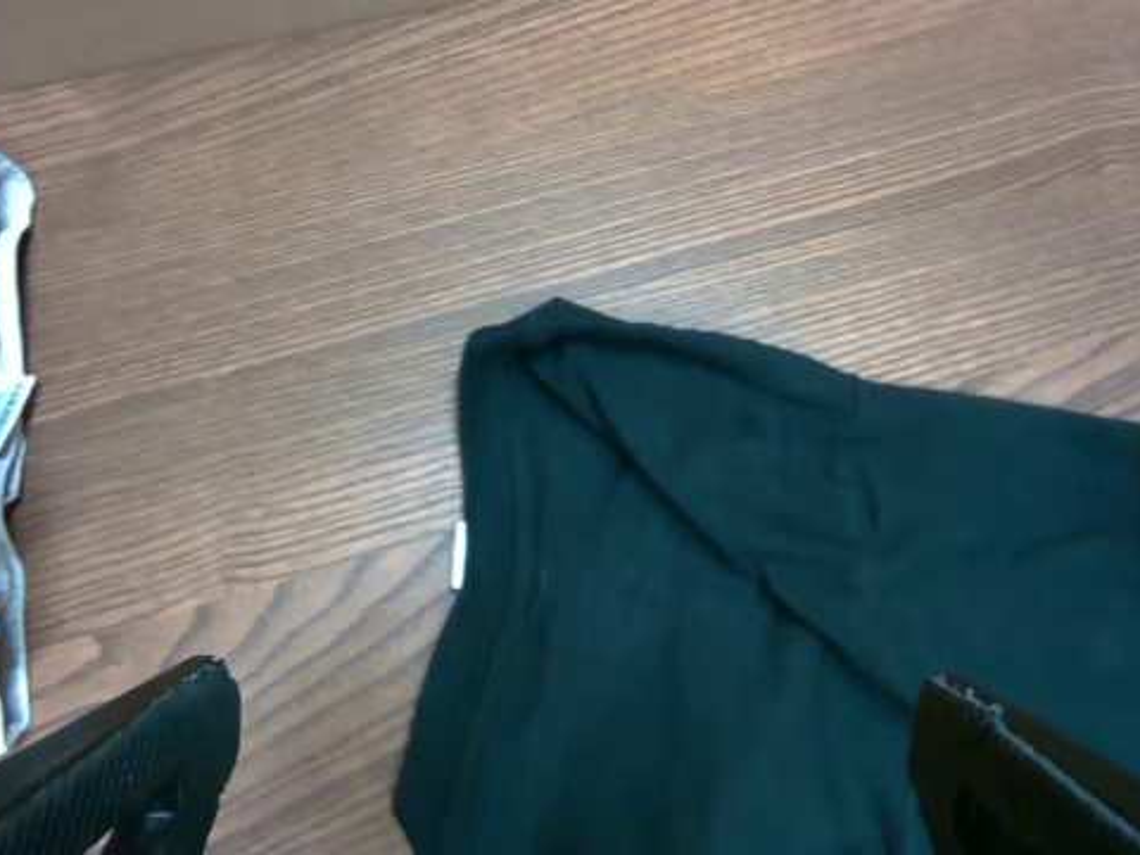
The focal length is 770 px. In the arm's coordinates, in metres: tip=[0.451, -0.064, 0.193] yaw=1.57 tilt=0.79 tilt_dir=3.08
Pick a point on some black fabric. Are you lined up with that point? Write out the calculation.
Black fabric: pixel (780, 535)
Going straight down, the gripper lands at: (544, 699)
Gap right in the picture ≈ 0.092 m
Gap up in the picture ≈ 0.062 m
Picture right, in the arm's axes = (cos(yaw), sin(yaw)) = (cos(1.57), sin(1.57)) = (0.001, 1.000)
Picture up, in the arm's axes = (-sin(yaw), cos(yaw)) = (-1.000, 0.001)
Move = gap right × picture right + gap up × picture up = 0.092 × (0.001, 1.000) + 0.062 × (-1.000, 0.001) = (-0.062, 0.092) m
New position = tip + move = (0.451, -0.064) + (-0.062, 0.092) = (0.389, 0.028) m
Length of the move = √((-0.062)² + 0.092²) = 0.111 m
Lined up (within 0.02 m)? 0.111 ≥ 0.02, so no
